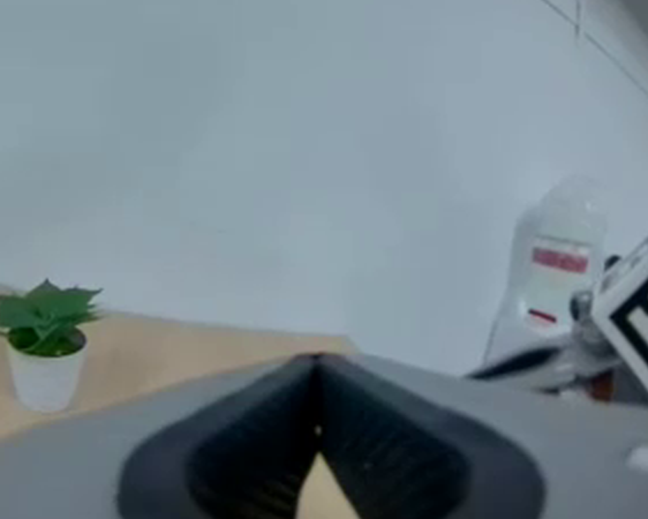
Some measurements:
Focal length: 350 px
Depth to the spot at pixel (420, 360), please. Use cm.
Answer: 114 centimetres
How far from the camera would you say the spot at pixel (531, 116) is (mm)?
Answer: 1134 millimetres
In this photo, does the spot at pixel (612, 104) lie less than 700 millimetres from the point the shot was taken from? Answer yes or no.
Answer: no
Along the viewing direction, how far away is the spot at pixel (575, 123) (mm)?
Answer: 1253 millimetres
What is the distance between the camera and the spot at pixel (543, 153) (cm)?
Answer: 119 centimetres
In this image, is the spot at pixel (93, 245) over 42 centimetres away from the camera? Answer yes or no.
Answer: yes
